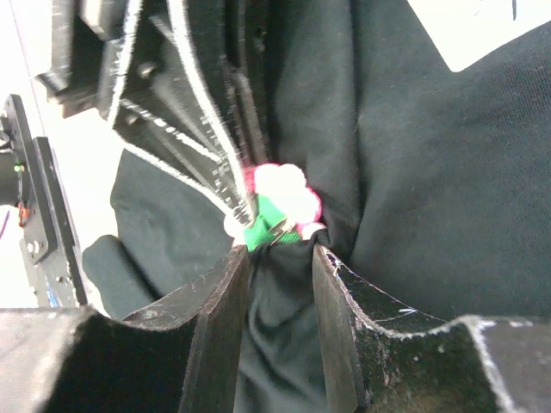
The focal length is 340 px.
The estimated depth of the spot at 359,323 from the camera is 2.6 inches.
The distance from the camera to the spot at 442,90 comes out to 4.7 inches.
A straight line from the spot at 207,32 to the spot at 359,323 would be 4.0 inches long.
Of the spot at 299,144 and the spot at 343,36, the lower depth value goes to the spot at 343,36.
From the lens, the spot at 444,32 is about 4.7 inches away.
